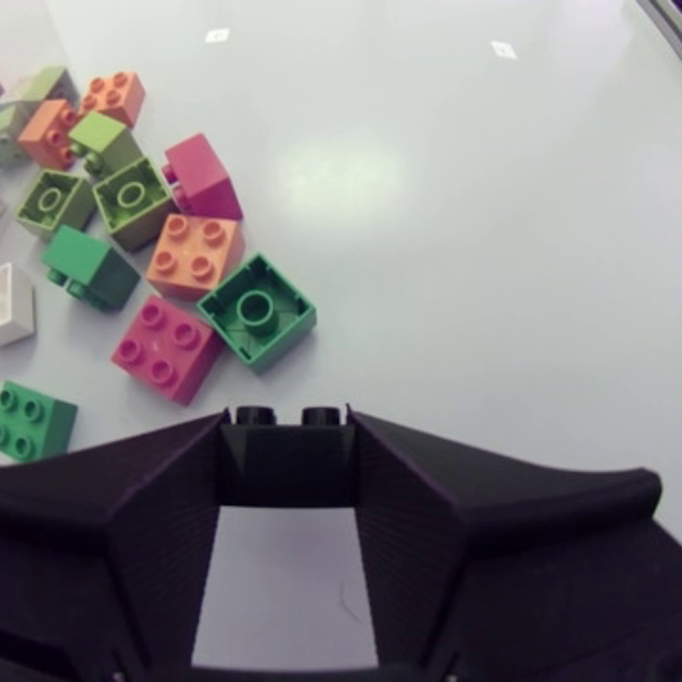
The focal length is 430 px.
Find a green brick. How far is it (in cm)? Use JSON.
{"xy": [33, 421], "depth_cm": 15.0}
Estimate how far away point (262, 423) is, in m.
0.105
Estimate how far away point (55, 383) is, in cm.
17.6
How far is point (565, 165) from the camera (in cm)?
18.8
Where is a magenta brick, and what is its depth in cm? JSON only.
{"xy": [167, 351], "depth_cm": 15.6}
